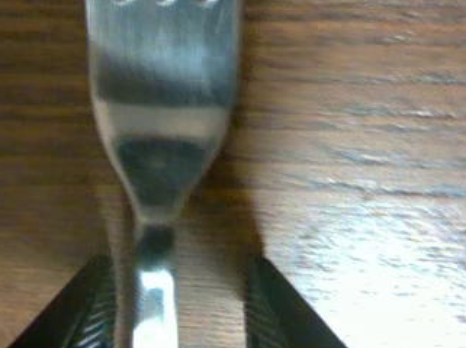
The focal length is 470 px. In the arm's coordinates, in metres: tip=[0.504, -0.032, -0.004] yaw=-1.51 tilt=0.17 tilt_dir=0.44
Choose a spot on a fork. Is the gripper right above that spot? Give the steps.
Fork: at (164, 38)
Spot straight below the gripper: (173, 274)
Offset right in the picture ~ -0.002 m
Offset up in the picture ~ 0.049 m
Picture right, in the arm's axes = (cos(yaw), sin(yaw)) = (cos(-1.51), sin(-1.51)) = (0.061, -0.998)
Picture up, in the arm's axes = (-sin(yaw), cos(yaw)) = (0.998, 0.061)
Move = offset right * picture right + offset up * picture up = -0.002 * (0.061, -0.998) + 0.049 * (0.998, 0.061) = (0.049, 0.005) m
New position = tip + move = (0.504, -0.032) + (0.049, 0.005) = (0.553, -0.027) m
Distance to move = sqrt(0.049**2 + 0.005**2) = 0.049 m
Lined up (within 0.02 m)? 0.049 >= 0.02, so no
